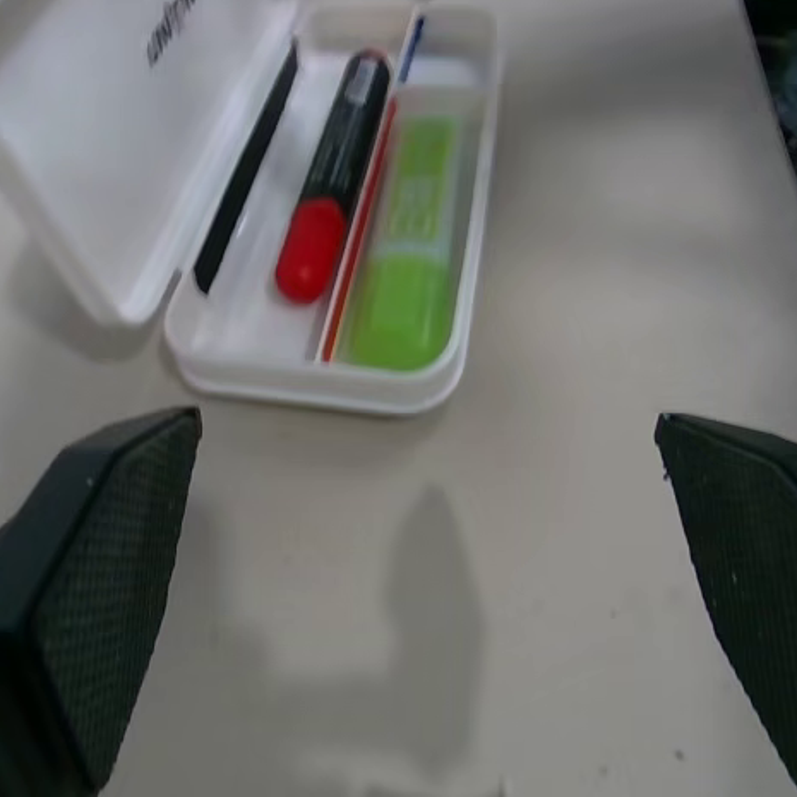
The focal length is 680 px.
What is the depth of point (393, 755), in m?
0.160
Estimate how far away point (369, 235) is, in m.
0.232
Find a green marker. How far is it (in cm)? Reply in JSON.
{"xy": [400, 326], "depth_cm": 20.3}
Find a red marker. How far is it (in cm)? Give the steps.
Position in the image: (316, 230)
Endpoints: (310, 168), (360, 185)
Size in the image = √((360 − 310)² + (185 − 168)²) = 53 px
Actual size ≈ 1.9 cm
Distance = focal length × actual size ÷ size in the image = 680 × 1.9 ÷ 53 = 24.4 cm
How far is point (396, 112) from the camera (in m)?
0.259
